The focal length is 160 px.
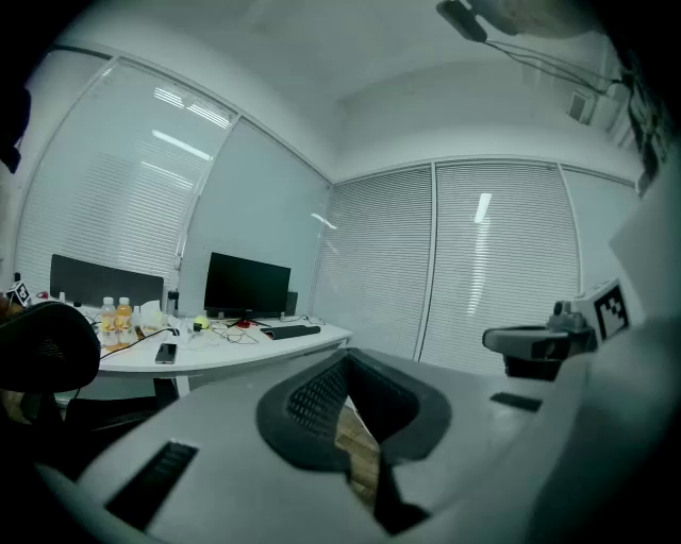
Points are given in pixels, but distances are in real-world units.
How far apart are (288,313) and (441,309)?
1356 millimetres

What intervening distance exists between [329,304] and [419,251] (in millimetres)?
1007

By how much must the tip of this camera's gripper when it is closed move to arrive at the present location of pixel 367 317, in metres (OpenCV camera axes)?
(0.201, 0.376, 1.275)

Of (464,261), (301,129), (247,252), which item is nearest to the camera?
(464,261)

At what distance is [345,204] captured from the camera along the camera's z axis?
1.711m

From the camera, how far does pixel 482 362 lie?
0.846 m

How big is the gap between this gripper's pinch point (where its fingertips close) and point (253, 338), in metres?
1.019

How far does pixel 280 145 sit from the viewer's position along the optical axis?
4.115 feet

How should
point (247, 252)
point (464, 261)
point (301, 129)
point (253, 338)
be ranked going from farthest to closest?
point (301, 129) → point (247, 252) → point (464, 261) → point (253, 338)

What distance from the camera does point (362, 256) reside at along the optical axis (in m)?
1.507

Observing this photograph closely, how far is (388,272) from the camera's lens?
1.344 metres

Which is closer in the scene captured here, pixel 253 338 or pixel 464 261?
pixel 253 338

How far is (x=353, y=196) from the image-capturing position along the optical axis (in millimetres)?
1664

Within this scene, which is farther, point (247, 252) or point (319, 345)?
point (247, 252)

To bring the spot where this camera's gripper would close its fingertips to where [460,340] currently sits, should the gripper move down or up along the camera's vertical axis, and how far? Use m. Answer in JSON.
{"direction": "down", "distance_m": 0.474}

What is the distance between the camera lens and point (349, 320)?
1.474 metres

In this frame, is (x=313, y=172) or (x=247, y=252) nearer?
(x=247, y=252)

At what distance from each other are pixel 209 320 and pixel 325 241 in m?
1.329

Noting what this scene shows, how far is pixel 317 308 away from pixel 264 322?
2.003ft

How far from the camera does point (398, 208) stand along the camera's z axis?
1369 mm

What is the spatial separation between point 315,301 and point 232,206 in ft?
3.994

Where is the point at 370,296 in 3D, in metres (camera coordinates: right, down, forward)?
(0.237, 0.249, 1.400)

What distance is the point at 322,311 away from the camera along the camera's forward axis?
1658 mm

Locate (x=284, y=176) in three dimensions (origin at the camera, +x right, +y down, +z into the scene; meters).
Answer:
(-0.570, -0.886, 1.361)

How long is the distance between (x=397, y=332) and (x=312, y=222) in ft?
4.517

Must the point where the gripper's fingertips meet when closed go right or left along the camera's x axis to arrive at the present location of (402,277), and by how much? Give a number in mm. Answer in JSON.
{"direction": "right", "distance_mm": 474}

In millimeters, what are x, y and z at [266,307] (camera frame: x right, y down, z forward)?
(-615, 306, 1180)
